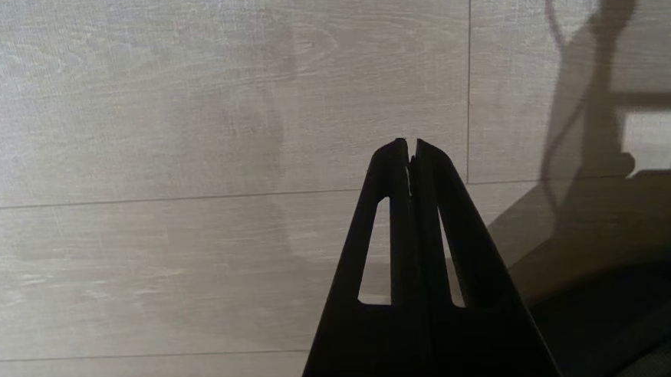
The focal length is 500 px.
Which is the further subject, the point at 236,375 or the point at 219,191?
the point at 236,375

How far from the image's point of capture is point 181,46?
17.50 inches

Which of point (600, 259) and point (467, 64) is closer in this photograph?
point (467, 64)

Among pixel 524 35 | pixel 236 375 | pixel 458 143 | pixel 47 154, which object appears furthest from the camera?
pixel 236 375

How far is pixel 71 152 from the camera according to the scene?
49.6 centimetres

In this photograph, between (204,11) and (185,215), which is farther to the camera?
(185,215)

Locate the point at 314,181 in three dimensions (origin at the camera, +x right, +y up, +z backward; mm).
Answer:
(-19, 7, -488)

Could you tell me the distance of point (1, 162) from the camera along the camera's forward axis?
50.7cm

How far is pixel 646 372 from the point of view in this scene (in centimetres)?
30.4

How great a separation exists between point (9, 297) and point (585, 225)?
625 mm

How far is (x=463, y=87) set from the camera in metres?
0.440

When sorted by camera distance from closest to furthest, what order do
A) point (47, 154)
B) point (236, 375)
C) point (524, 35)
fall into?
point (524, 35)
point (47, 154)
point (236, 375)

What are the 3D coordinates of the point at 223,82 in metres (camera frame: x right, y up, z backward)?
(-0.099, 0.096, -0.455)

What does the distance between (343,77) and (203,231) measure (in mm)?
216

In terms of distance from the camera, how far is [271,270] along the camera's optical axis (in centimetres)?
53.5

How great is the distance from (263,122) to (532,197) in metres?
0.269

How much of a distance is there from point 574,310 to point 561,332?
0.031 meters

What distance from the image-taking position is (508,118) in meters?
0.449

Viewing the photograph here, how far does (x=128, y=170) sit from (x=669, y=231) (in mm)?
542

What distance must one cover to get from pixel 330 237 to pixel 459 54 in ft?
0.720

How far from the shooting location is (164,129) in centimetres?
47.8

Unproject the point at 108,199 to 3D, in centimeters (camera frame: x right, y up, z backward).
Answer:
(-22.6, -1.1, -51.4)

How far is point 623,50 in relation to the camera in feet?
1.363
